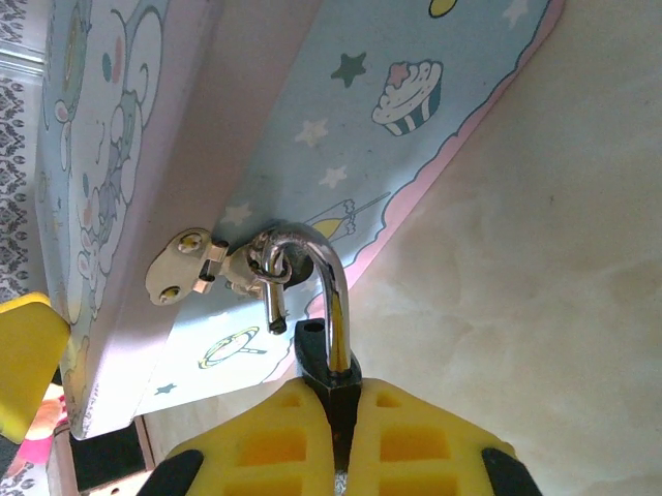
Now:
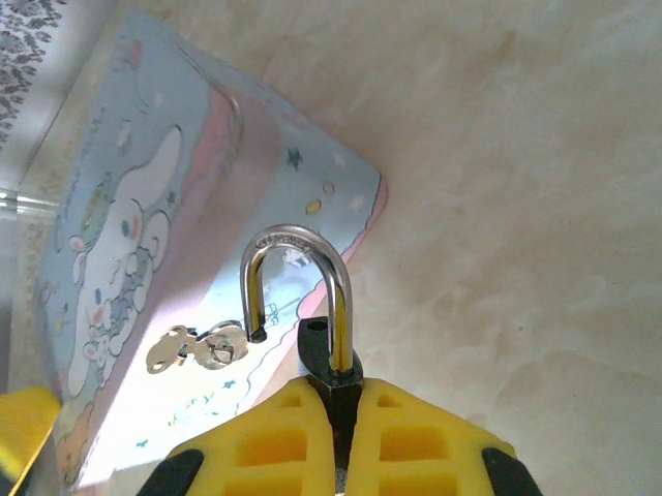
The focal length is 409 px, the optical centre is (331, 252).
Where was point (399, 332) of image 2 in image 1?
[534, 307]
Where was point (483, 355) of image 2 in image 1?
out of view
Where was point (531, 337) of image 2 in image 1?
out of view
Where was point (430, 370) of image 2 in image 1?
[585, 380]
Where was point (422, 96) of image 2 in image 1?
out of view
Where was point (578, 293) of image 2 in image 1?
out of view
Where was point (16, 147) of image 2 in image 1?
out of view
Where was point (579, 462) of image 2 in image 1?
out of view
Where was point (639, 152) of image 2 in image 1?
out of view
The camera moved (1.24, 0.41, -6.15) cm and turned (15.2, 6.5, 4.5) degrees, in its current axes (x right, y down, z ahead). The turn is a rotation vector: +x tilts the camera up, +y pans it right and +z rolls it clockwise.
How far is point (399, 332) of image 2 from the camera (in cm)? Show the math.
Match in image 1: (534, 307)
Lens distortion: small
Without the rotation = (534, 307) rotated by (-15.2, -6.5, -4.5) degrees = (498, 403)
Disparity in x = 498 - 399 = 99 px
Pixels from centre = 498 - 331 = 167 px
Depth = (focal length × move right - pixels from centre × move ahead) / disparity = (409 × 1.24 - 167 × (-6.15)) / 99 = (507.16 - (-1027.05)) / 99 = 1534.21 / 99 = 15.5 cm
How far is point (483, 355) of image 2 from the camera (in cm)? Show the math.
Match in image 1: out of view, so can't triangulate
Depth by eye ≈ 13.2 cm
